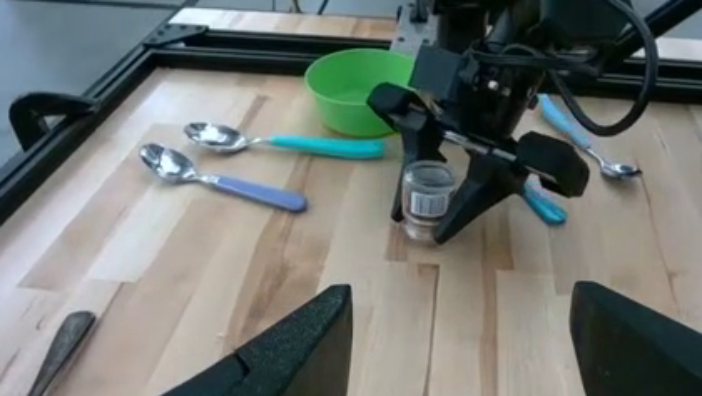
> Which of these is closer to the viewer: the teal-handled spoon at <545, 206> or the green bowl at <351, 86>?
the teal-handled spoon
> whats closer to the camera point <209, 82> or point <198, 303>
point <198, 303>
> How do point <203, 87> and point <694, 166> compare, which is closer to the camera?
point <694, 166>
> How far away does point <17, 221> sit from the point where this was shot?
approx. 0.479 metres
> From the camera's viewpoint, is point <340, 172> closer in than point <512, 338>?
no
